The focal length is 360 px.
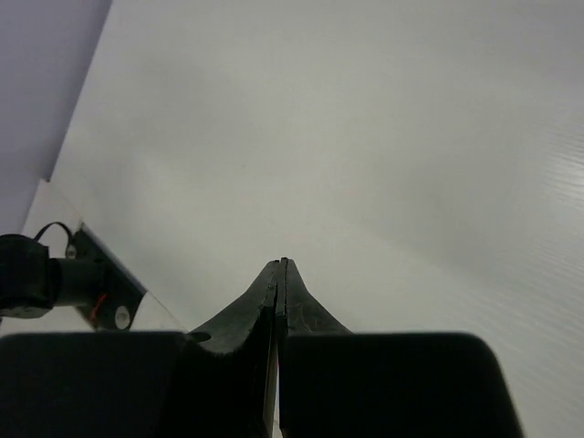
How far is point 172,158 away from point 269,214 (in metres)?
0.18

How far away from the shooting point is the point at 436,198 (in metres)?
0.27

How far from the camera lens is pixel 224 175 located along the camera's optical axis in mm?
393

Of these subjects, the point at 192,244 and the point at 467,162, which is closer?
the point at 467,162

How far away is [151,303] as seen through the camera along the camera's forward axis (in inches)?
16.90

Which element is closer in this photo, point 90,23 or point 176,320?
point 176,320

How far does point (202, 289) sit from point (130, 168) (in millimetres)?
223

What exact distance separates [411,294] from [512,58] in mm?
179

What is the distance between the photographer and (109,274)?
477mm

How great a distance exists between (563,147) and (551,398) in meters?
0.15

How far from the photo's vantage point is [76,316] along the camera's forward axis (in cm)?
53.3

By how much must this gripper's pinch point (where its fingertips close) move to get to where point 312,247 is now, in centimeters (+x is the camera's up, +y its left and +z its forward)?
(-0.4, -2.2, 17.1)

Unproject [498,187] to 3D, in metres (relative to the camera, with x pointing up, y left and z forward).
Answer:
(0.023, -0.139, 0.242)

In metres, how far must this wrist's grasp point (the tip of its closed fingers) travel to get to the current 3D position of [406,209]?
0.16

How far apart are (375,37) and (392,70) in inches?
1.49

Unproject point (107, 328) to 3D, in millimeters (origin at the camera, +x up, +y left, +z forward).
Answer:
(-140, 244, 468)

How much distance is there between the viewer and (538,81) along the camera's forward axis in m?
0.24

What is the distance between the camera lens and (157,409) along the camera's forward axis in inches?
1.17

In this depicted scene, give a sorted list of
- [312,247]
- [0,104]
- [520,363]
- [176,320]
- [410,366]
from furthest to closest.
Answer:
[0,104] > [176,320] > [312,247] > [520,363] > [410,366]

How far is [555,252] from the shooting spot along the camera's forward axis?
0.22m

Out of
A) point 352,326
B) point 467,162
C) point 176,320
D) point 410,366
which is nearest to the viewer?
point 410,366

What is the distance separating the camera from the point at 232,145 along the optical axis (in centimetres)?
39.2

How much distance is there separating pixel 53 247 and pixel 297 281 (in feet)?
2.08

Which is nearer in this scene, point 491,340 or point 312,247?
point 491,340

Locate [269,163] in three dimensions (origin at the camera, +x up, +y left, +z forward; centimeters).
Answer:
(5.8, 2.4, 35.9)

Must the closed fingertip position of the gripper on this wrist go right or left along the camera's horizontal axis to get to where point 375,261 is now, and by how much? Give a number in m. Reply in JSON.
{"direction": "right", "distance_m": 0.070}

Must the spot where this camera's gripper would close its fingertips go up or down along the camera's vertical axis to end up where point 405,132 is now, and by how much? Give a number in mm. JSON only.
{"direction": "up", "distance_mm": 89}
